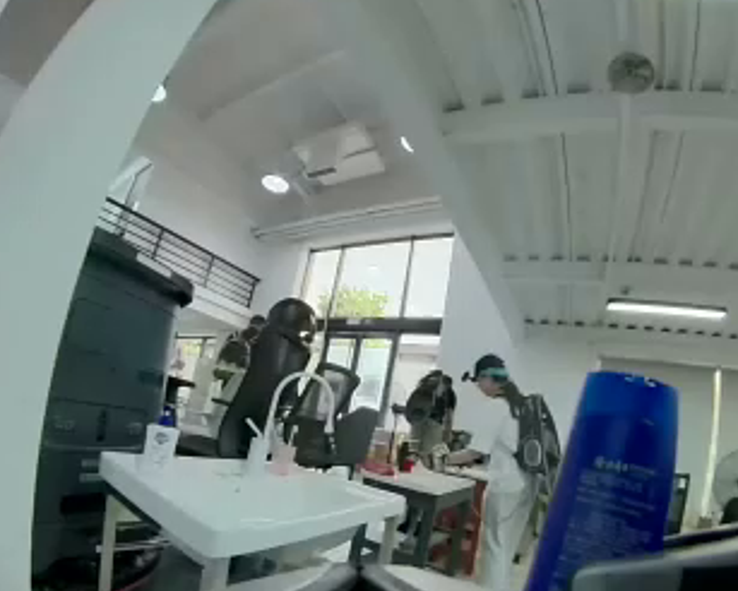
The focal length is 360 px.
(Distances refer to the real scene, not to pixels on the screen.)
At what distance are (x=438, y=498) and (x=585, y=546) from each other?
5.043 ft

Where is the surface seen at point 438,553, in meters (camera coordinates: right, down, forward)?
(0.478, 1.649, 1.938)

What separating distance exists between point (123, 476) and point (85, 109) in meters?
0.73

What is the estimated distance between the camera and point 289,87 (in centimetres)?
497.1

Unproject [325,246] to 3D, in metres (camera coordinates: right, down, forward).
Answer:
(-0.903, -1.052, 7.755)

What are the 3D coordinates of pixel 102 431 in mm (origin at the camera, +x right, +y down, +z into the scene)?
(-726, 334, 791)

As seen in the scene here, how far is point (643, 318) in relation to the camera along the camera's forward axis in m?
4.15

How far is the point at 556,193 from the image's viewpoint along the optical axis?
8.760 ft

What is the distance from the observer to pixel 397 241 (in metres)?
6.91

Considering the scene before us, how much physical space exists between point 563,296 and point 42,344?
4.57 metres

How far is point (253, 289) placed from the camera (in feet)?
26.61

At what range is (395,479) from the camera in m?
1.58

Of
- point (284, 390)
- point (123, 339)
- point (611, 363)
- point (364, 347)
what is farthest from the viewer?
point (364, 347)

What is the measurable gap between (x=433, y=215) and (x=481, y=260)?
312.9cm

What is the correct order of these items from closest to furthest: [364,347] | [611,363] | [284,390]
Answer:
[284,390] → [611,363] → [364,347]

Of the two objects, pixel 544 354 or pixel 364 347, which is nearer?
pixel 544 354

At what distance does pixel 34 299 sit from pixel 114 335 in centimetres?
43.5

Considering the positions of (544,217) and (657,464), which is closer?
(657,464)

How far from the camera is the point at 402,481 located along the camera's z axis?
1.58m

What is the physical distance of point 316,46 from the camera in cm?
424.1

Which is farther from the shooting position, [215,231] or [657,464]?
[215,231]

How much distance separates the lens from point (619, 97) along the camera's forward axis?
172.9 cm

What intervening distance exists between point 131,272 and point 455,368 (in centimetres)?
508.6
